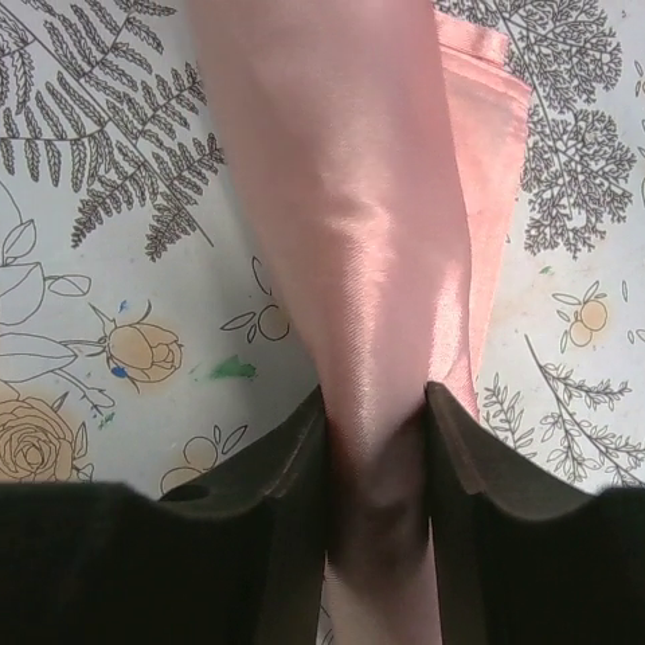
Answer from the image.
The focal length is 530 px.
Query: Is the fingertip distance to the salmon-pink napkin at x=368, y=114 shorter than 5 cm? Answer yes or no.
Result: No
